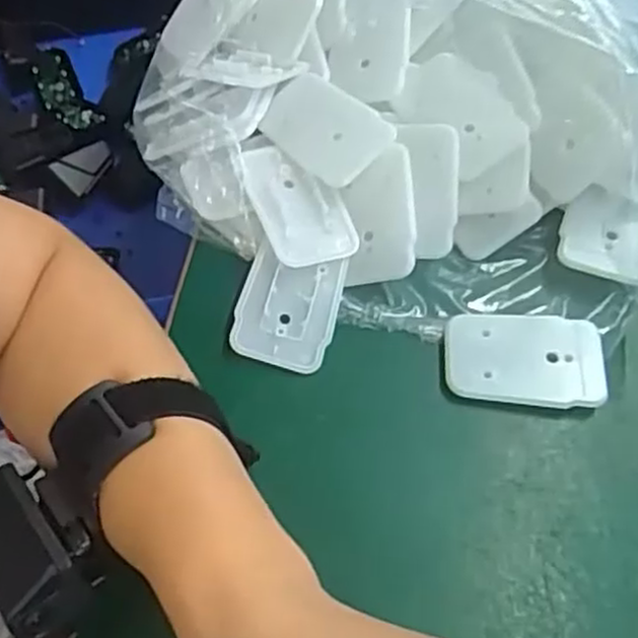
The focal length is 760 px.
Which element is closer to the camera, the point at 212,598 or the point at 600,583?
the point at 212,598

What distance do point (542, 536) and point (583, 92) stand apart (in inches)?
7.75

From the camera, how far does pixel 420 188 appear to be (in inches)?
14.70

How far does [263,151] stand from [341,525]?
0.611 ft

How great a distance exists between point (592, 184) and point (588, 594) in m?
0.184

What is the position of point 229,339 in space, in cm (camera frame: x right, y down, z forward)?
(-4.1, 0.9, 35.0)

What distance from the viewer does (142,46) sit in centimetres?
73.4

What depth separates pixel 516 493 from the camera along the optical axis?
32.8cm

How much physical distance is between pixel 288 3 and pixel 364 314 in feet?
0.577

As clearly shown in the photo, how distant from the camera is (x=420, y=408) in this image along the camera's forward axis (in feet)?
1.139

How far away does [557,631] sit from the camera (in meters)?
0.304

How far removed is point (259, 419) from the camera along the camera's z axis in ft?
1.118

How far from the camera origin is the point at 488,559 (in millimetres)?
317

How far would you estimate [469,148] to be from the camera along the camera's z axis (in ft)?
1.252

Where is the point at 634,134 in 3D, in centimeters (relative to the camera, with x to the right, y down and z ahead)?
(13.9, -8.2, 34.9)

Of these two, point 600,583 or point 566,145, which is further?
point 566,145

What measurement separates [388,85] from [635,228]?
0.450ft

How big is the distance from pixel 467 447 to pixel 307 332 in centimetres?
8.7

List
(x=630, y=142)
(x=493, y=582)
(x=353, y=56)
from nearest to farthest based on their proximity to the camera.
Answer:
1. (x=493, y=582)
2. (x=630, y=142)
3. (x=353, y=56)

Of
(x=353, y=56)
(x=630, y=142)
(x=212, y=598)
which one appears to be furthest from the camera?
(x=353, y=56)

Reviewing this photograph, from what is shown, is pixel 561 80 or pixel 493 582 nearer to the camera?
pixel 493 582

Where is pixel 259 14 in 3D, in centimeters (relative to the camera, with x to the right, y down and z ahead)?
(-3.3, -16.6, 41.5)

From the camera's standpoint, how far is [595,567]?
0.316m
